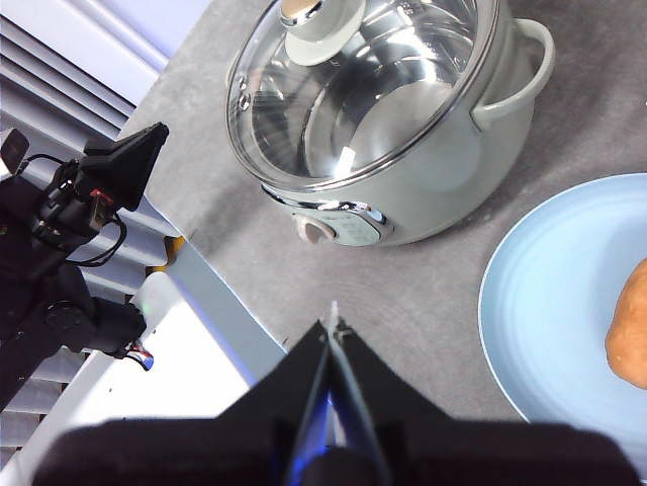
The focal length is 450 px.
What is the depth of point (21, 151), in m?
0.38
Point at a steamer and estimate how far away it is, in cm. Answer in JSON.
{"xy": [405, 191], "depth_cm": 33.4}
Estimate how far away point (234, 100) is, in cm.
42.3
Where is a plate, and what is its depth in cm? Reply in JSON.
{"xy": [550, 294], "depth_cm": 34.2}
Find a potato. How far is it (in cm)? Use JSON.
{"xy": [629, 329], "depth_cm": 26.7}
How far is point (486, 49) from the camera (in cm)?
29.1
